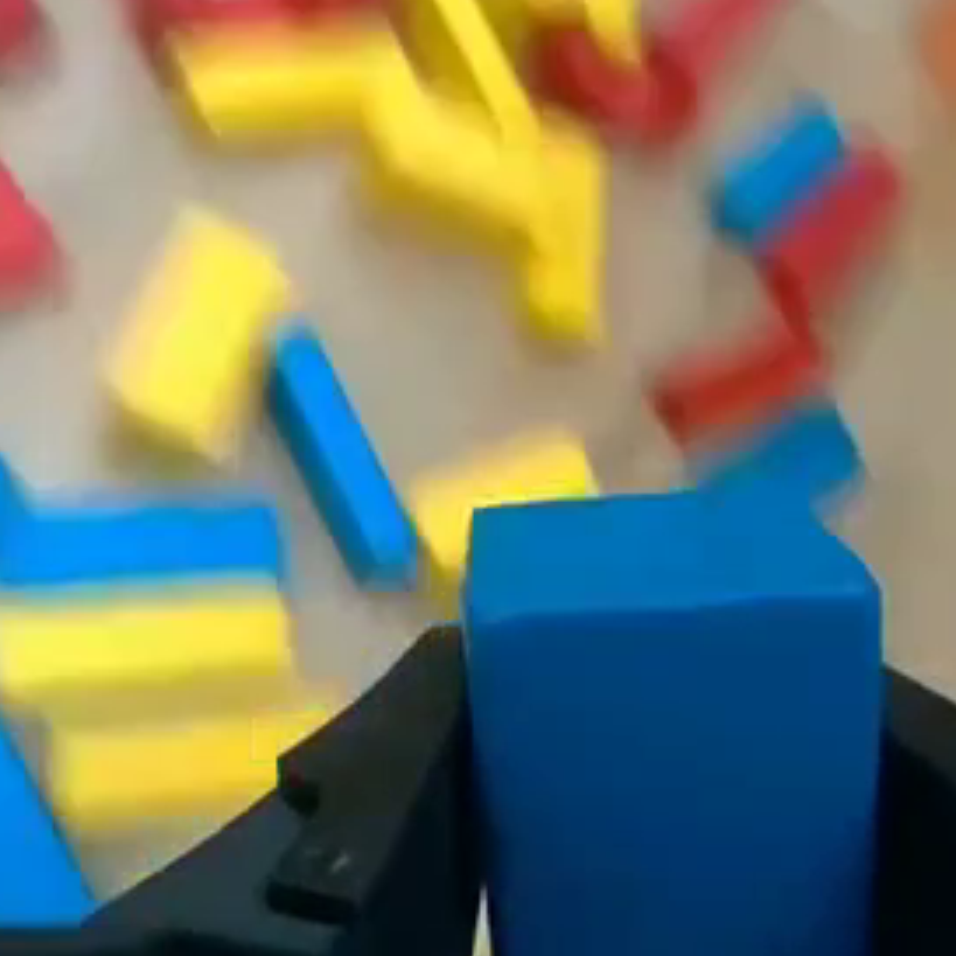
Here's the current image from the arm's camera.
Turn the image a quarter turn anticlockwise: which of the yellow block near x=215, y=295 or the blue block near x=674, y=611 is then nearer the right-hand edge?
The blue block
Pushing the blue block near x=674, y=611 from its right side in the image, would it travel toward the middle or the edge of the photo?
The middle
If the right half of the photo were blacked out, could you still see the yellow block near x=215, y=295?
Yes
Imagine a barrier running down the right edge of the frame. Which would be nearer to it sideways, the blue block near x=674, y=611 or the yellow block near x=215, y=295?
The blue block
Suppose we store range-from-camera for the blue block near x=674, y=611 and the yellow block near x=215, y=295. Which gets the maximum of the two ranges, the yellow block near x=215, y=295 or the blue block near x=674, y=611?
The yellow block
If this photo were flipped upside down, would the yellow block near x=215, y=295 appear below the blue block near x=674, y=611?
Yes
